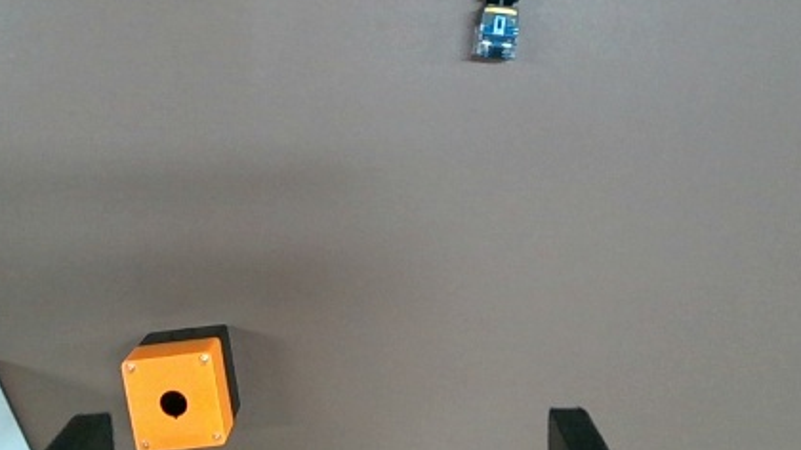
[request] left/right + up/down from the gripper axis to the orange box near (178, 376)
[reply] left: 14.3 centimeters, down: 15.9 centimeters
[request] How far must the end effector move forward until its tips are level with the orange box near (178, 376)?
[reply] 39.6 centimeters
